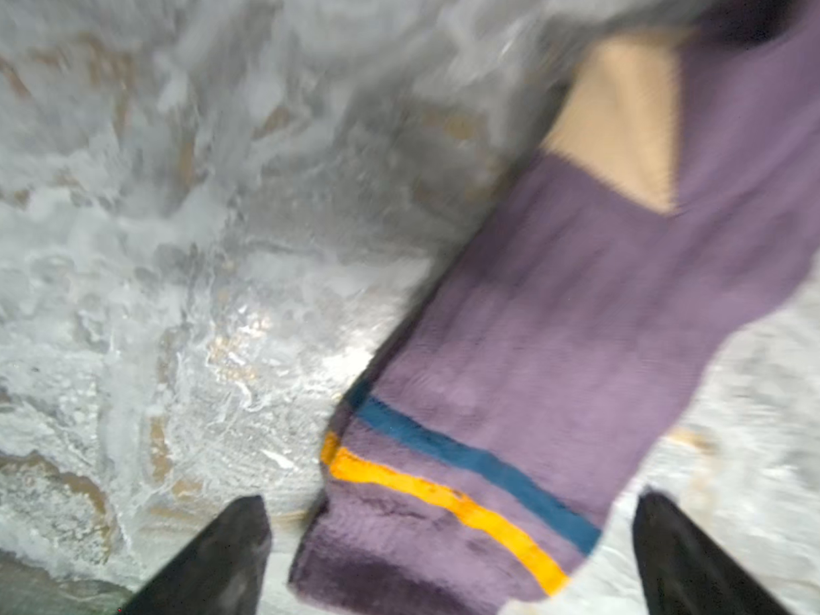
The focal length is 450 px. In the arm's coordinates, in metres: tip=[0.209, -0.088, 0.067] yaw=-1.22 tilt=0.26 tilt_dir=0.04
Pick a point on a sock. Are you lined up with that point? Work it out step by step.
Sock: at (717, 149)
Going straight down, the gripper lands at: (436, 396)
Offset right in the picture ~ 0.083 m
Offset up in the picture ~ 0.074 m
Picture right, in the arm's axes = (cos(yaw), sin(yaw)) = (cos(-1.22), sin(-1.22)) = (0.344, -0.939)
Picture up, in the arm's axes = (-sin(yaw), cos(yaw)) = (0.939, 0.344)
Move = offset right * picture right + offset up * picture up = 0.083 * (0.344, -0.939) + 0.074 * (0.939, 0.344) = (0.098, -0.052) m
Target = tip + move = (0.209, -0.088) + (0.098, -0.052) = (0.307, -0.140) m
Length of the move = sqrt(0.098**2 + (-0.052)**2) = 0.111 m
Lined up (within 0.02 m)? 0.111 >= 0.02, so no
